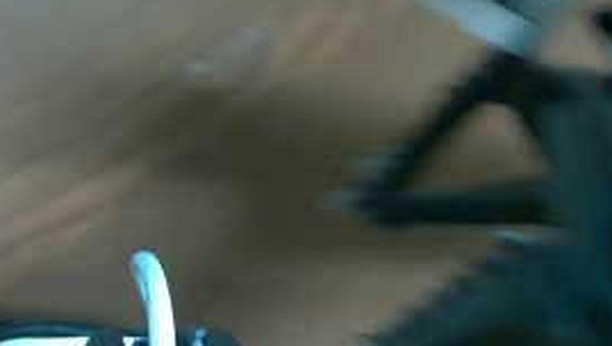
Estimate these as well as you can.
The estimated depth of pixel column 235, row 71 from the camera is 45.2 centimeters.
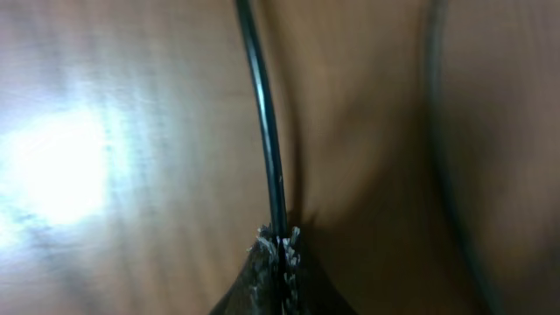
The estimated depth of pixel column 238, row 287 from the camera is 6.6 centimeters.
